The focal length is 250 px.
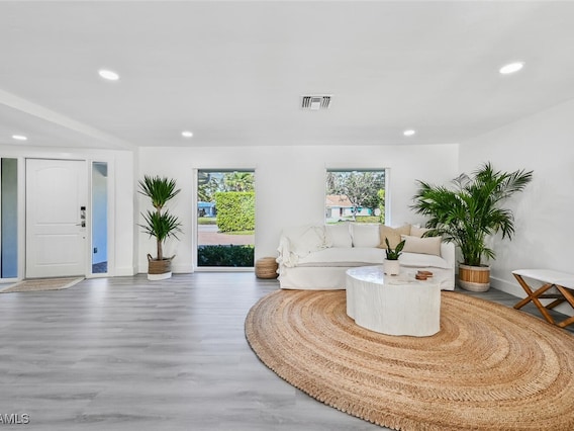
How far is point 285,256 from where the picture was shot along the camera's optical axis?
3.81 m

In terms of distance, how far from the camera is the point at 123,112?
2969 mm

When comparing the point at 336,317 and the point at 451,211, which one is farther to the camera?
the point at 451,211

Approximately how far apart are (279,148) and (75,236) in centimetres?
390

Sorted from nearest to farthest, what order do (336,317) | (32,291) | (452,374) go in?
(452,374) → (336,317) → (32,291)

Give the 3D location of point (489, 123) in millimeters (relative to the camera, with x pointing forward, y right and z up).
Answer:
(3539, 2812, 1274)

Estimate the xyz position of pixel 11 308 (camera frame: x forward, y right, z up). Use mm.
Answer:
(2941, -3301, -1106)

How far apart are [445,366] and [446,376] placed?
0.13m

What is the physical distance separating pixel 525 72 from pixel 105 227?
593 centimetres

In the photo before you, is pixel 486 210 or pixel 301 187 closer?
pixel 486 210

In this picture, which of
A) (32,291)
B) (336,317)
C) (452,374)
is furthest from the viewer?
(32,291)

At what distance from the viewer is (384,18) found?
5.02 feet

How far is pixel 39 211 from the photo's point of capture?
13.6ft

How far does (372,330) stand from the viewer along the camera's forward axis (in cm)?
245

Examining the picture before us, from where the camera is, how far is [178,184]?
15.4 feet

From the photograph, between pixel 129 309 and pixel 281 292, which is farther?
pixel 281 292

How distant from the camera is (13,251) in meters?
4.09

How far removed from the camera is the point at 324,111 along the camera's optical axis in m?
3.00

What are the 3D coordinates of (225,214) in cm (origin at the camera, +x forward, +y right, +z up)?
(483, -119, 1)

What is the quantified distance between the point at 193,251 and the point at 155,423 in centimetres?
355

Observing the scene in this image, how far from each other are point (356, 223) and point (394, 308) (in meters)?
2.54

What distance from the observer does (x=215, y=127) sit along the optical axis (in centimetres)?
356

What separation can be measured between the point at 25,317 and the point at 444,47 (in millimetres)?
4692
